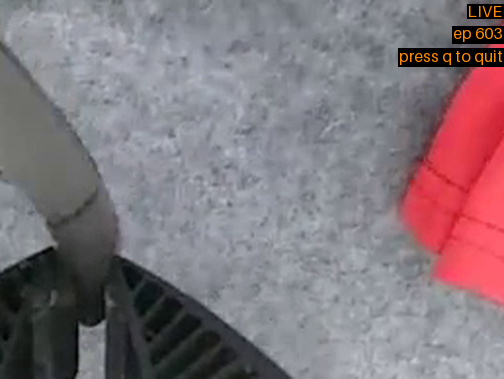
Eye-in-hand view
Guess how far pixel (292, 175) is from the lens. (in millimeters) 232
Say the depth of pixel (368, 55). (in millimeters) 227
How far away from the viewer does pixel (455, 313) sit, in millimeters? 257
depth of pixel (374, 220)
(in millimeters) 242
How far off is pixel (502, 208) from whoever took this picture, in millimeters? 221
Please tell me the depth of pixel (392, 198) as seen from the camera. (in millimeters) 241
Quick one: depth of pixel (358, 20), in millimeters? 224
